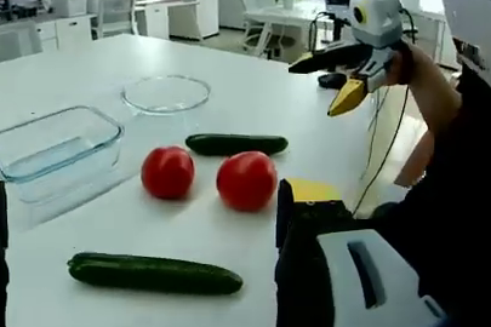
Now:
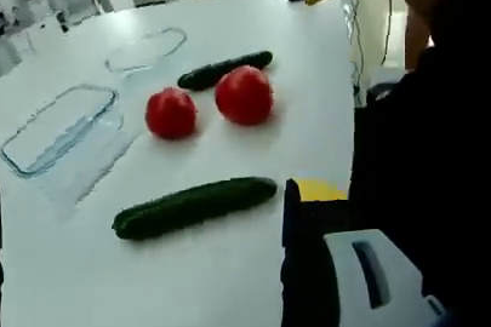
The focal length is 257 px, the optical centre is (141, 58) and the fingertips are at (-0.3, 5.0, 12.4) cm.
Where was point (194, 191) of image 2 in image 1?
[159, 262]
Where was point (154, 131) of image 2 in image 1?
[145, 183]
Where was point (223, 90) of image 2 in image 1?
[228, 169]
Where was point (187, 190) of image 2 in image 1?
[153, 258]
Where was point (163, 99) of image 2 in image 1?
[166, 157]
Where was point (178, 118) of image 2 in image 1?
[175, 181]
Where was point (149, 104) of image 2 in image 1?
[151, 156]
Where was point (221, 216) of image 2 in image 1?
[178, 294]
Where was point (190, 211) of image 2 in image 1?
[149, 279]
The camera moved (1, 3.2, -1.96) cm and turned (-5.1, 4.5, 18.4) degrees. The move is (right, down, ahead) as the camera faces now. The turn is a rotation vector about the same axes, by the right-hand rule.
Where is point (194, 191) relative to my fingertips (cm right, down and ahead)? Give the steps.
Same point in image 1: (159, 262)
Lens distortion: too large to triangulate
Depth ≈ 22.0 cm
Right of the camera ≈ 5.0 cm
Down from the camera ≈ 12.8 cm
From the fingertips = (right, down, depth) - fingertips = (5.0, 12.8, 22.0) - (-0.3, 5.0, 12.4) = (5.3, 7.8, 9.6) cm
Between the fingers? no
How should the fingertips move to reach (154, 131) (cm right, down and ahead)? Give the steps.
Same point in image 1: (145, 183)
Lens distortion: too large to triangulate
Depth ≈ 33.5 cm
Right of the camera ≈ 1.7 cm
Down from the camera ≈ 9.8 cm
From the fingertips = (right, down, depth) - fingertips = (1.7, 9.8, 33.5) - (-0.3, 5.0, 12.4) = (2.0, 4.8, 21.1) cm
Between the fingers? no
